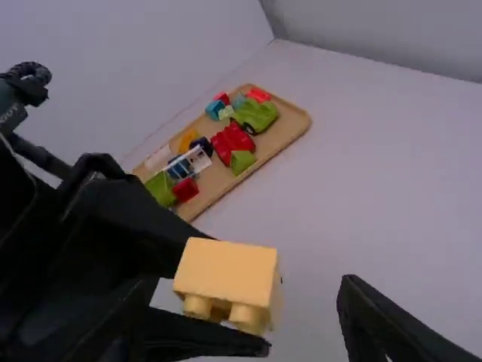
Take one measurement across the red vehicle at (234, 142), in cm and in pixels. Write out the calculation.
Real span ~ 5.9 cm
Edge pixels: (218, 154), (246, 134)
Span in pixels = sqrt((246 - 218)**2 + (154 - 134)**2) = 34 px
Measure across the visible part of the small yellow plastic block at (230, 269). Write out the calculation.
Real span ~ 2.6 cm
Edge pixels: (223, 319), (235, 243)
Span in pixels = sqrt((235 - 223)**2 + (319 - 243)**2) = 77 px
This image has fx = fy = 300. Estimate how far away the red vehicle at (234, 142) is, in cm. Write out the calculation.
Distance = focal length * real span / span in pixels = 300 * 5.9 / 34 = 52.1 cm
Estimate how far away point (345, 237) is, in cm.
31.7
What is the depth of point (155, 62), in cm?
69.5
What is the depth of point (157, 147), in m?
0.70
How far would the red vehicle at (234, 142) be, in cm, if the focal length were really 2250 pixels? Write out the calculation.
Distance = focal length * real span / span in pixels = 2250 * 5.9 / 34 = 390.4 cm
